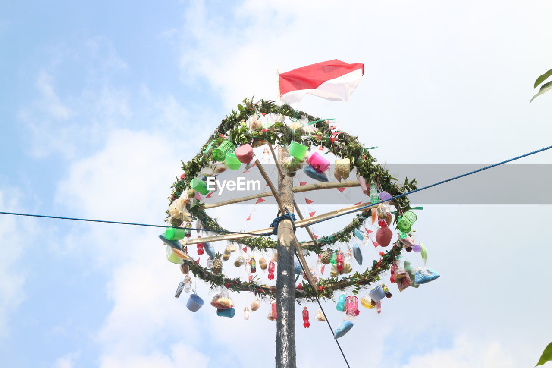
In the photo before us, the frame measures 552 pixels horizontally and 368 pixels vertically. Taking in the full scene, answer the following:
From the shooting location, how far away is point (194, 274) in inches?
363

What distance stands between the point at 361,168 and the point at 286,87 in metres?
2.72

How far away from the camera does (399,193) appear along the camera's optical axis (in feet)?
25.5

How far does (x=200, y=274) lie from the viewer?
364 inches

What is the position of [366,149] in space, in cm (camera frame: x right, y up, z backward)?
(150, 58, -815)

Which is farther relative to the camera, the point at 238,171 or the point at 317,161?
the point at 238,171

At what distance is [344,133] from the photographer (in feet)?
27.2

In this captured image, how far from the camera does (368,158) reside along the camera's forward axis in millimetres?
8031

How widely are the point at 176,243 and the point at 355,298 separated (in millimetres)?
3314

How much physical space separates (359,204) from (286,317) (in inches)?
91.6

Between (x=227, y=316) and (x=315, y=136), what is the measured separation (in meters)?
3.75

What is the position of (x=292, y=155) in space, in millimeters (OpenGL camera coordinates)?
(248, 437, -7598)

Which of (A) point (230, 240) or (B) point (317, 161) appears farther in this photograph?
(A) point (230, 240)

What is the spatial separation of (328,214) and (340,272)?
1.87 metres

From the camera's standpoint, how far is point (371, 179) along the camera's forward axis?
7867 millimetres

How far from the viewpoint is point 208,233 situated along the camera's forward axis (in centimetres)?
952

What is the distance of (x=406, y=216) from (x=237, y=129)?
3.02 m

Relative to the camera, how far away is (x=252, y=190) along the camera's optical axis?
31.4 feet

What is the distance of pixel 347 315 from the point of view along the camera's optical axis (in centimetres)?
865

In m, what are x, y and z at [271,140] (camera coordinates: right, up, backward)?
(-0.07, 0.71, -8.04)
